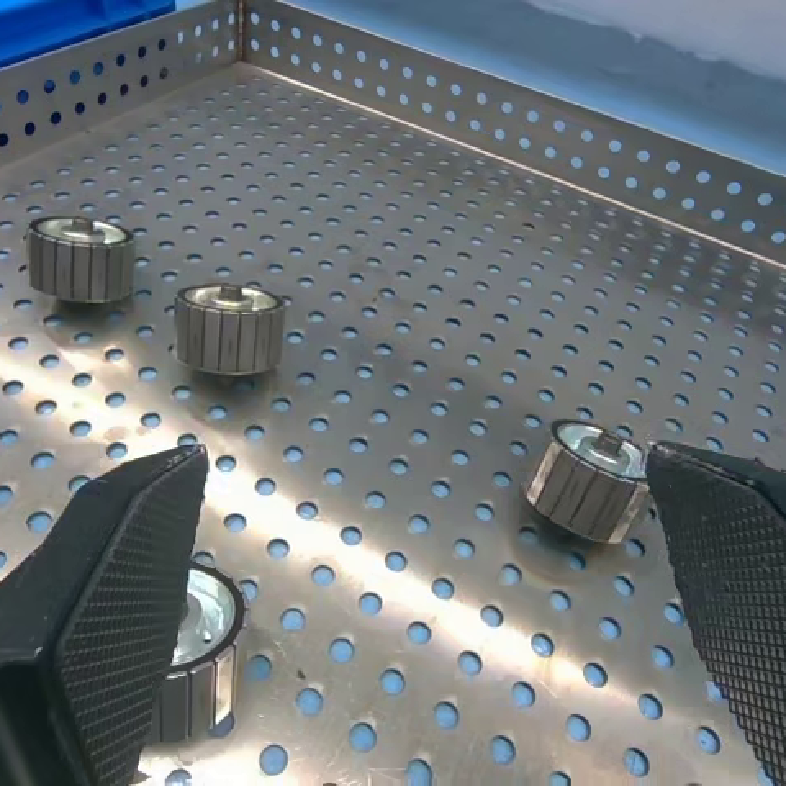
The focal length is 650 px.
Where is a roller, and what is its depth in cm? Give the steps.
Location: (588, 478)
Endpoints: (542, 462), (644, 506)
Apparent size = sqrt((644 - 542)**2 + (506 - 462)**2) = 111 px
Actual size ~ 3.3 cm
Depth = focal length * actual size / apparent size = 650 * 3.3 / 111 = 19.3 cm
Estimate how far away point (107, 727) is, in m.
0.066
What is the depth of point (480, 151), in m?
0.415
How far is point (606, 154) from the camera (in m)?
0.384
